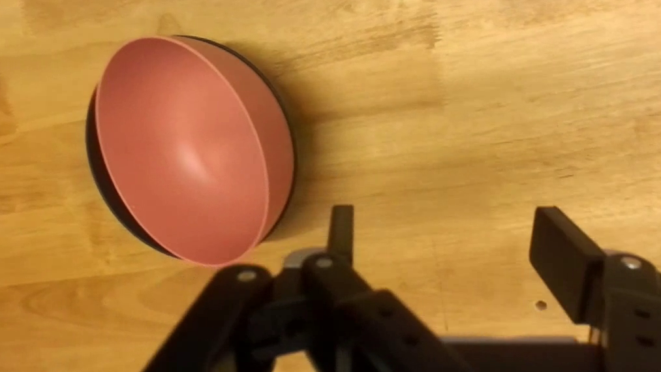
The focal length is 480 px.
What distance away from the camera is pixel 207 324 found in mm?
99

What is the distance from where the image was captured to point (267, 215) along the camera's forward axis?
32.4 cm

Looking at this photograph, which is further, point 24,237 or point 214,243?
point 24,237

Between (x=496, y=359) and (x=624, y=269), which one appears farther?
(x=624, y=269)

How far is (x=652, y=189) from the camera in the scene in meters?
0.347

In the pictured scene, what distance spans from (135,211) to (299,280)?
0.314 m

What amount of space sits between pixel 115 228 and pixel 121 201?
0.303ft

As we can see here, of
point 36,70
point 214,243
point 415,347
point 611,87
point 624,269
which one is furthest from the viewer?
point 36,70

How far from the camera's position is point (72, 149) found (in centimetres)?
46.7

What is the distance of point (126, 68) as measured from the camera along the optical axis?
36.0 centimetres

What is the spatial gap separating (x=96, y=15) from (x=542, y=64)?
372 millimetres

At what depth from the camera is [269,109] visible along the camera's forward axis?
0.318m

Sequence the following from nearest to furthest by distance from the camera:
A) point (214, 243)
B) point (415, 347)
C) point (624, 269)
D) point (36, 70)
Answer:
1. point (415, 347)
2. point (624, 269)
3. point (214, 243)
4. point (36, 70)

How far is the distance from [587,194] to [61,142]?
468 millimetres

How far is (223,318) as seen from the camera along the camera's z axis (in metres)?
0.101

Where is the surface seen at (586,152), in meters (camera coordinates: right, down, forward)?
(0.194, -0.025, 0.352)

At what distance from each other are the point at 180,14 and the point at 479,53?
247 millimetres

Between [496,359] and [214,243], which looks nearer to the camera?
[496,359]

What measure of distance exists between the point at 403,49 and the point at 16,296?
481mm

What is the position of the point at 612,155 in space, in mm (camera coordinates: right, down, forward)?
(212, -23, 348)

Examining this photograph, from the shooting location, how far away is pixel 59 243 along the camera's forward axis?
500mm

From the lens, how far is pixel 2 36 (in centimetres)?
45.4

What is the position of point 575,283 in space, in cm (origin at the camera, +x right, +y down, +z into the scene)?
(7.0, 2.8, 13.3)
